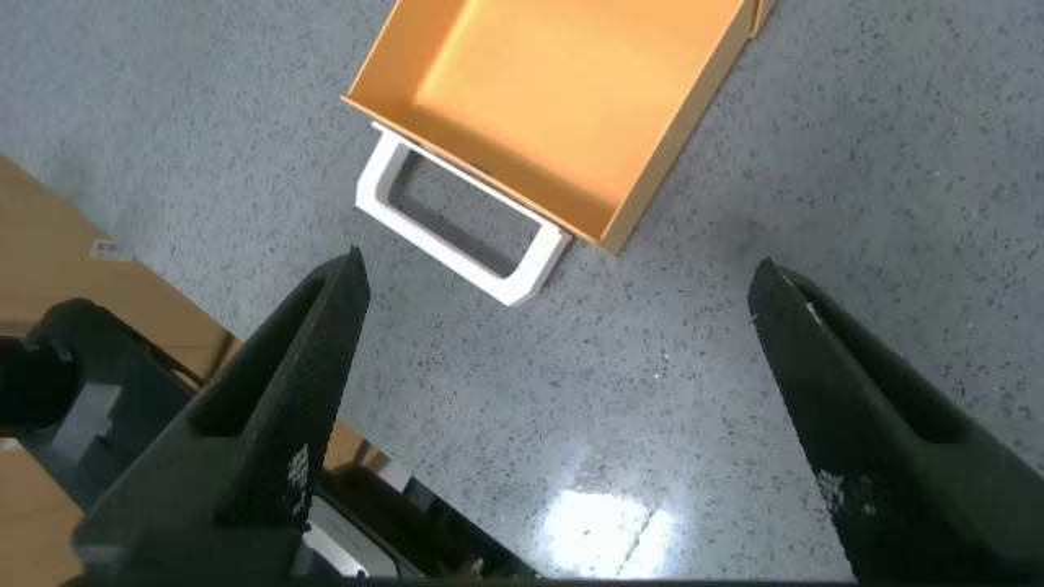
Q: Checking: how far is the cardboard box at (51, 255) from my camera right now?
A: 97.0 centimetres.
